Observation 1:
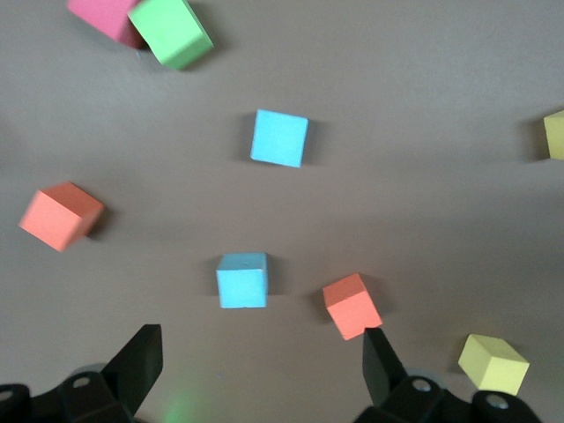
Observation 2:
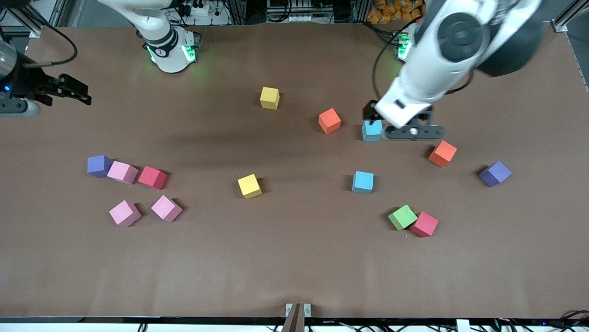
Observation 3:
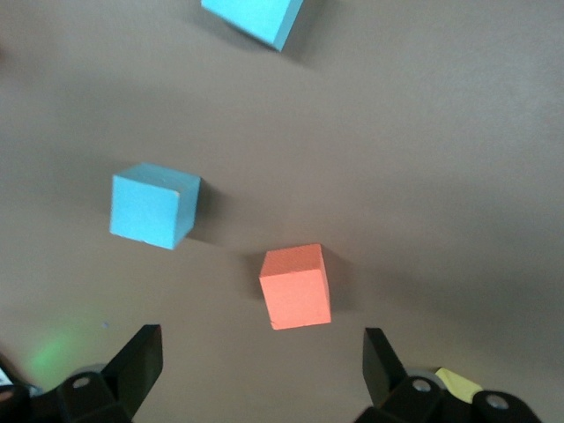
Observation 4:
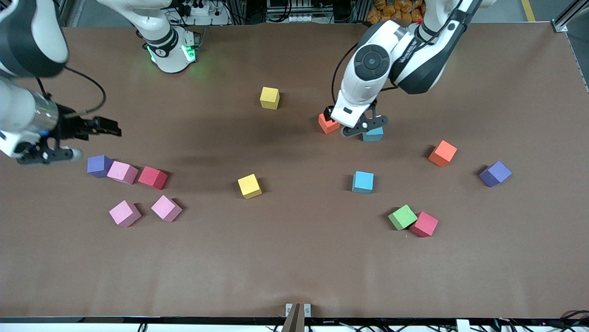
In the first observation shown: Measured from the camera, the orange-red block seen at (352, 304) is 479 mm away.
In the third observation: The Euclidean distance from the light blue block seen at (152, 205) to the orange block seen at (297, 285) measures 154 mm.
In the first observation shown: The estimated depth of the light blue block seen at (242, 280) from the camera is 468 mm.
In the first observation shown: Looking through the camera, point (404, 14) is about 426 mm away.
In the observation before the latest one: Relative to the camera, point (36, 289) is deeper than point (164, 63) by 104 mm.
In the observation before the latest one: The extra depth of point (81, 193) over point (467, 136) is 53 mm.
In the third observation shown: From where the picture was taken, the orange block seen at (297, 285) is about 326 mm away.
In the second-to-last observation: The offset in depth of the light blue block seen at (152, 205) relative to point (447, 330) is -87 mm.
